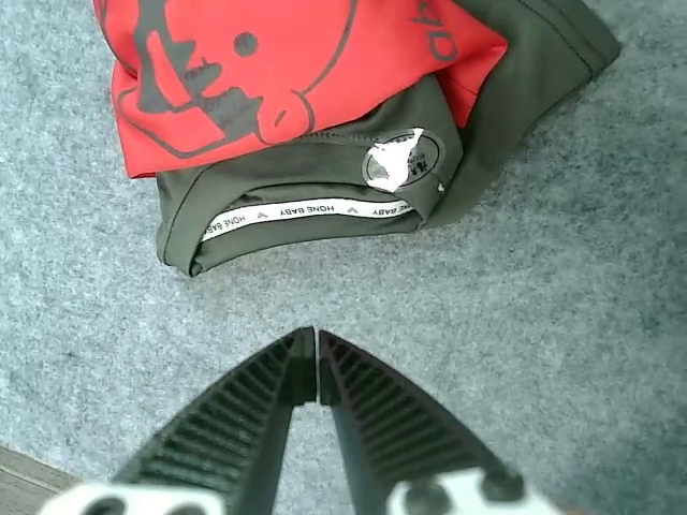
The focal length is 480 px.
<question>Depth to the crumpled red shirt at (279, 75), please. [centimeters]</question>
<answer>approximately 19.6 cm</answer>
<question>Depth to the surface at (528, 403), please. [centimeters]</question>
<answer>approximately 25.2 cm</answer>
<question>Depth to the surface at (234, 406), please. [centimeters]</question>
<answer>approximately 10.0 cm</answer>
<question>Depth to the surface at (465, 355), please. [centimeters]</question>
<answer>approximately 25.6 cm</answer>
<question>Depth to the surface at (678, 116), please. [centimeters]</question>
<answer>approximately 22.6 cm</answer>
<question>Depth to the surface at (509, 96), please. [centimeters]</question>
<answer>approximately 22.4 cm</answer>
